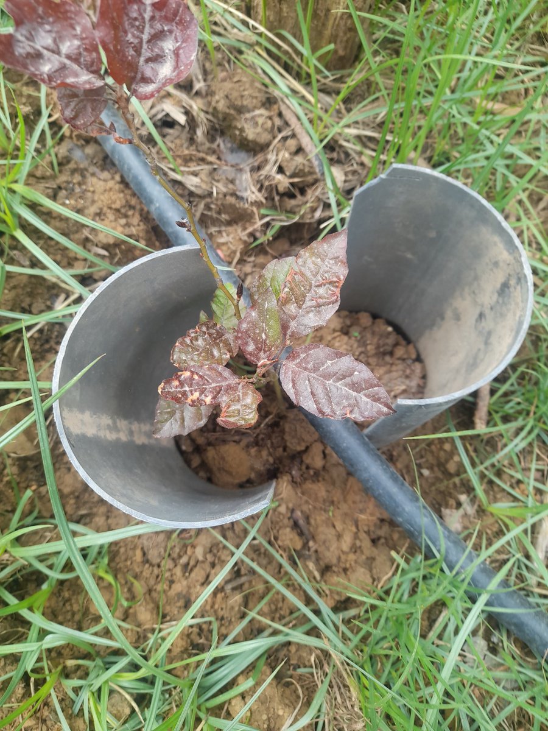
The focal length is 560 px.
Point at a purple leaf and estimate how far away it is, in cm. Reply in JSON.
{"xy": [332, 384], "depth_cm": 37.4}
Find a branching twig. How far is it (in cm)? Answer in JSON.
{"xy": [178, 198], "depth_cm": 35.2}
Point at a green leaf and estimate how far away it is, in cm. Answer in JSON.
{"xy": [262, 330], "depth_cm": 39.4}
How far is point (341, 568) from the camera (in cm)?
57.4
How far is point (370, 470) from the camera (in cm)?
53.4
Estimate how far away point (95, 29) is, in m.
0.307
